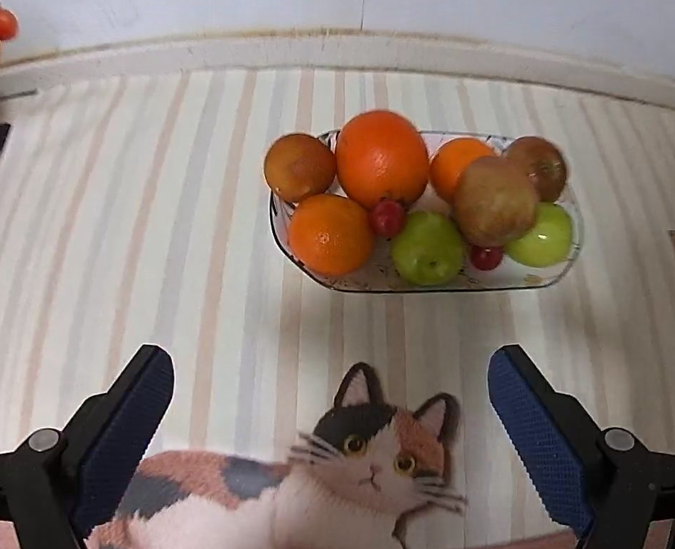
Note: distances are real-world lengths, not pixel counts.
The distance from point column 379, row 154 to point column 273, row 153 is 81 mm.
In camera coordinates, point column 380, row 397 has a depth of 321 mm.
In this photo, of point column 379, row 154 and point column 386, row 26, the one closer to the camera is point column 379, row 154.
Judging by eye, point column 433, row 40 is 428 mm from the camera.
From the camera's viewpoint, the closer of point column 273, row 153 and point column 470, row 18 is point column 273, row 153.
The actual distance between point column 347, row 284 and point column 386, row 26 is close to 297 mm.
Point column 347, row 284 is at a depth of 327 mm.
